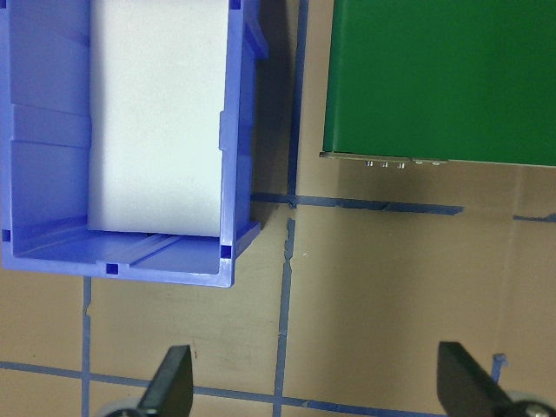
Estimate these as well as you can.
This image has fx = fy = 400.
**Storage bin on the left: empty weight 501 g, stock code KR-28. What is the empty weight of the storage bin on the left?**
The storage bin's empty weight is 501 g.

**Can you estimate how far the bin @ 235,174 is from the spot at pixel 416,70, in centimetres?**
18.4

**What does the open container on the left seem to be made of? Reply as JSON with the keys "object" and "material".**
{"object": "open container", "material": "plastic"}

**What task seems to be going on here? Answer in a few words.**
Unclear; possibly picking or sorting items

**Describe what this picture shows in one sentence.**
Seen from above, a blue-purple bin with a white sheet in it and a flat green object sit on a brown surface marked with blue tape lines, with dark gripper fingers at the bottom edge.

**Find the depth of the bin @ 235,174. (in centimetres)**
31.3

